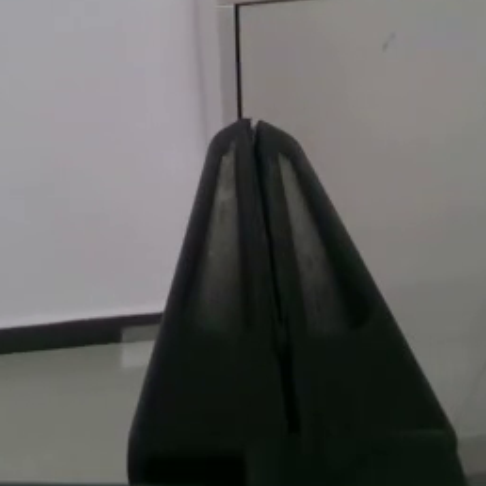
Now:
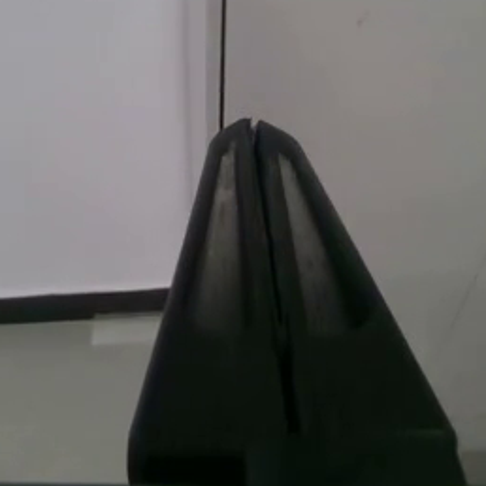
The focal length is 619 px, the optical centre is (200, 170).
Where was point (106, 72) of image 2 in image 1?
[120, 96]
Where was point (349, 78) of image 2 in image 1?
[376, 104]
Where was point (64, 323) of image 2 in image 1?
[91, 348]
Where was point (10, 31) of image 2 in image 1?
[20, 60]
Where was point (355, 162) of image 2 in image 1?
[385, 190]
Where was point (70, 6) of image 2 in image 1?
[80, 32]
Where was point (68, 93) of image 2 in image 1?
[83, 119]
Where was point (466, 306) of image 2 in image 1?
out of view
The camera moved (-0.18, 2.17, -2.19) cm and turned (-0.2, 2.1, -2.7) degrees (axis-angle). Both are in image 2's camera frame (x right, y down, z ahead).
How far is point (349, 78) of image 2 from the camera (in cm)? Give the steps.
Same point in image 1: (376, 104)
Lens distortion: small
Without the rotation = (376, 104) rotated by (0.2, -2.1, 2.7) degrees = (355, 110)
Disparity in y = 110 − 78 = 32 px
Pixels from centre = 110 − 170 = -60 px
Depth = (focal length × move down − pixels from centre × move ahead) / disparity = (619 × 2.17 − (-60) × (-2.19)) / 32 = (1343.23 − 131.4) / 32 = 1211.83 / 32 = 37.9 cm
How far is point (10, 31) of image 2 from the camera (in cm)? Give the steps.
Same point in image 1: (20, 60)
Lens distortion: small
Without the rotation = (20, 60) rotated by (0.2, -2.1, 2.7) degrees = (1, 48)
Disparity in y = 48 − 31 = 17 px
Pixels from centre = 48 − 170 = -122 px
Depth = (focal length × move down − pixels from centre × move ahead) / disparity = (619 × 2.17 − (-122) × (-2.19)) / 17 = (1343.23 − 267.18) / 17 = 1076.05 / 17 = 63.3 cm
